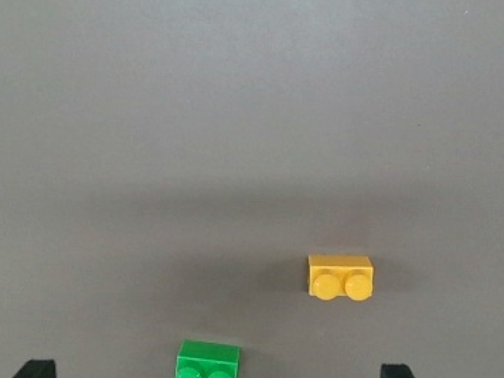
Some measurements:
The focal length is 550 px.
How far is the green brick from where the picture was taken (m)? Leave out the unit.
0.560
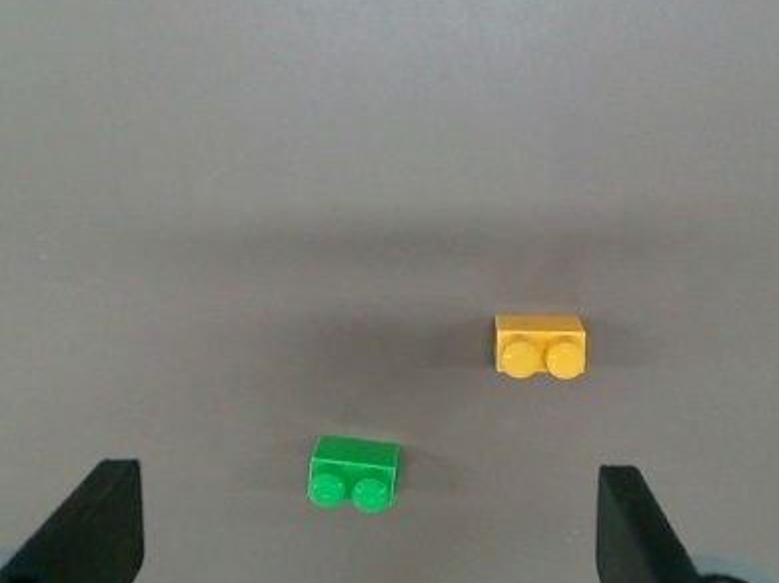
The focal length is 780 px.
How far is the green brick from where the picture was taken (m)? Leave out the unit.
0.562
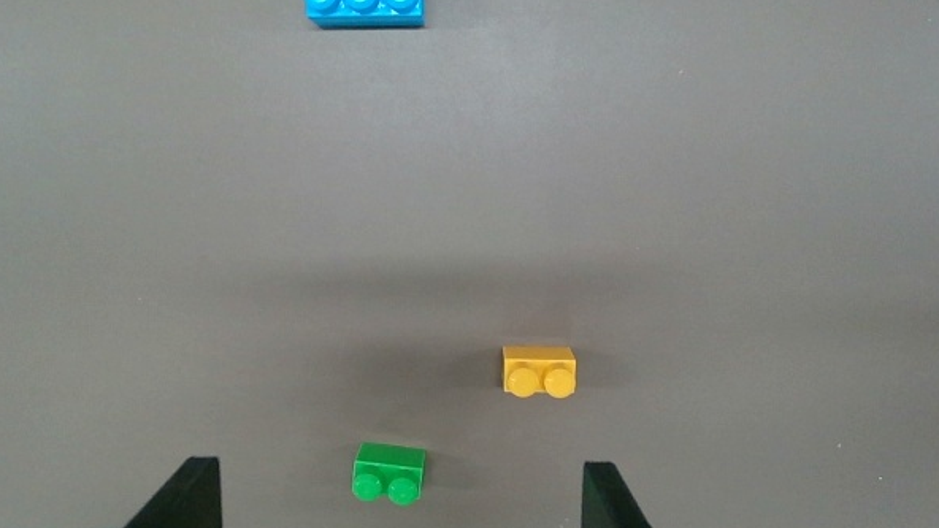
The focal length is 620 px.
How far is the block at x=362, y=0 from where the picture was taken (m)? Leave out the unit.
0.485
